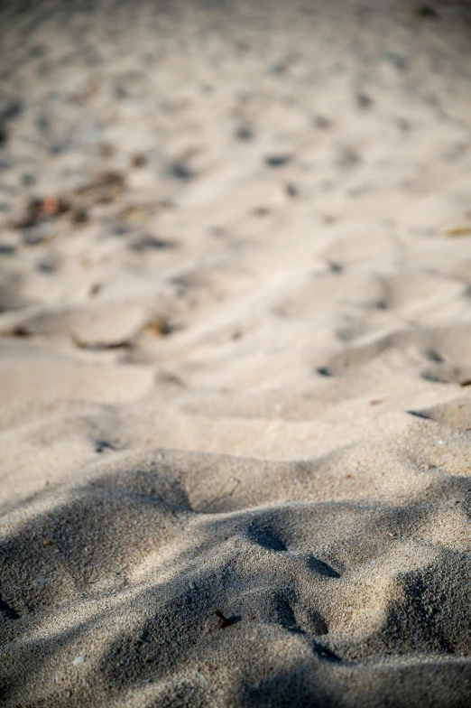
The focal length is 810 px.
1. Where along the depth axis is the small dark debris near (x=99, y=344), counting from the camera in mm?
Close to 994 mm.
